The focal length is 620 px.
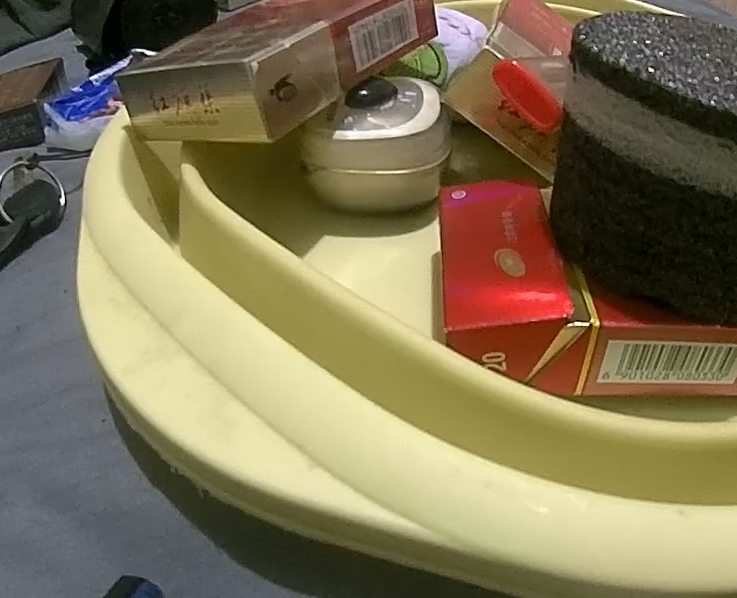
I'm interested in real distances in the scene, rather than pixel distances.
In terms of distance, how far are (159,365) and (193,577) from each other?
4.1cm

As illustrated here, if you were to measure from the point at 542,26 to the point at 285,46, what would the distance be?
3.99 inches

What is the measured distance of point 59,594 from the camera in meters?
0.103

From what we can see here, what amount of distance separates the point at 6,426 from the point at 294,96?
11.0 cm

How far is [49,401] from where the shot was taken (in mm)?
140

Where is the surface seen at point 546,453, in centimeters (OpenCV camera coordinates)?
(2.9, 2.5, 9.6)

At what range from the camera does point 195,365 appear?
0.104 metres

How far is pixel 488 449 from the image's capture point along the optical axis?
101 millimetres

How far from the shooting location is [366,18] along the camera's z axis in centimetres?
16.0

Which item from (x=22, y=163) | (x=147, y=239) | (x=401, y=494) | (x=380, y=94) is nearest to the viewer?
(x=401, y=494)

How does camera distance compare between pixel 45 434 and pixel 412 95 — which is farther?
pixel 412 95

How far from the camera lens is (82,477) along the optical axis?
0.123 metres

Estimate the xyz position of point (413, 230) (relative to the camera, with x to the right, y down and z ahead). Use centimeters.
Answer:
(1.3, -2.0, 18.1)

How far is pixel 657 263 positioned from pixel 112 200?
0.411 feet

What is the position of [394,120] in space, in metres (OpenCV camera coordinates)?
(0.007, -0.051, 0.169)

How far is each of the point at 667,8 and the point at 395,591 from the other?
40.0 centimetres

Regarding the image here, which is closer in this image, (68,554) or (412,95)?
(68,554)

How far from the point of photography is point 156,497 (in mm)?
119

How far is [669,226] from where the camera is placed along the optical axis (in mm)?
108

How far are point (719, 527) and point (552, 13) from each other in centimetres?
19.5

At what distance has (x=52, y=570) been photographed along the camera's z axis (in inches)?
4.21

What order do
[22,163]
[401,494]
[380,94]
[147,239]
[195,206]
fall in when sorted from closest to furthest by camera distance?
[401,494]
[147,239]
[195,206]
[380,94]
[22,163]

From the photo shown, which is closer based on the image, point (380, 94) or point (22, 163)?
point (380, 94)
